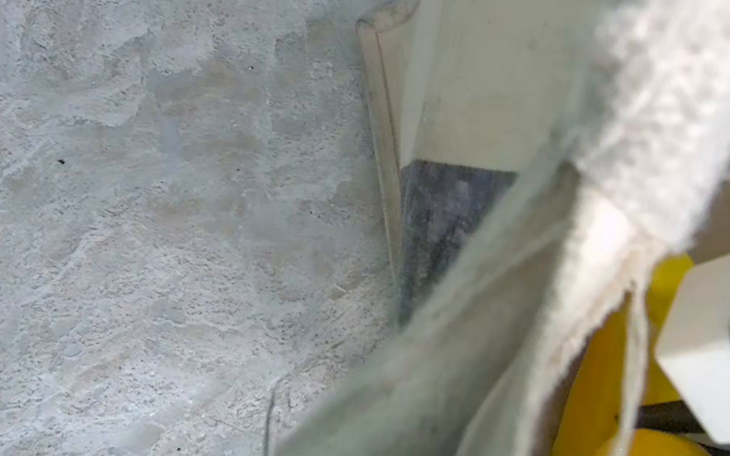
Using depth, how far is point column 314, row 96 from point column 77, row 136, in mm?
approx. 124 mm
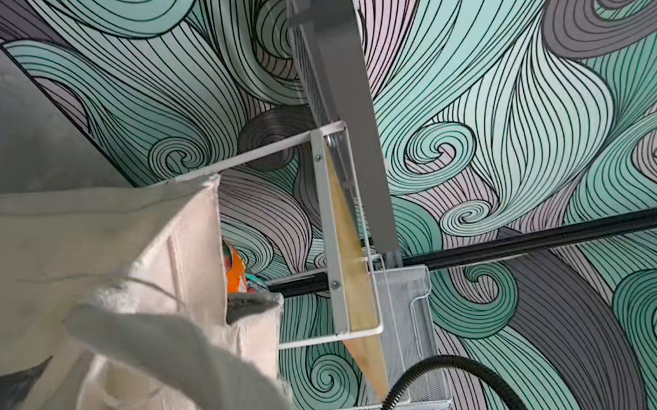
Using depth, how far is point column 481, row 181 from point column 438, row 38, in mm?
approx. 325 mm
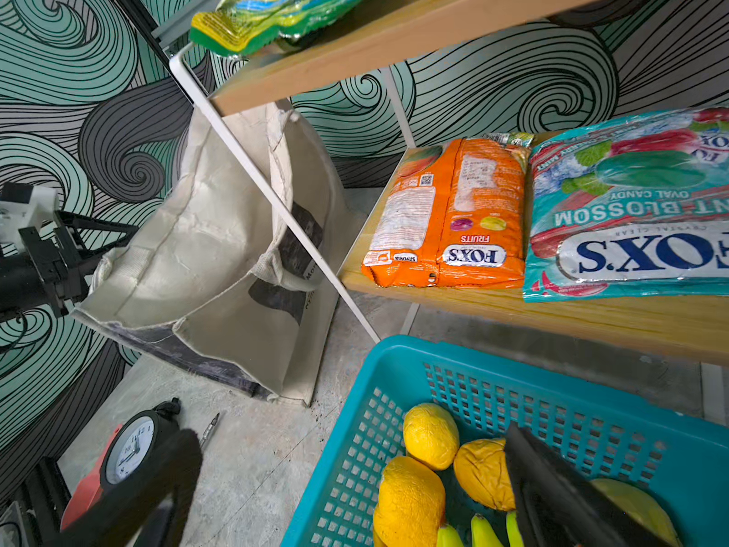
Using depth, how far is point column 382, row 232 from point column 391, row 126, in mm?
approx. 375 mm
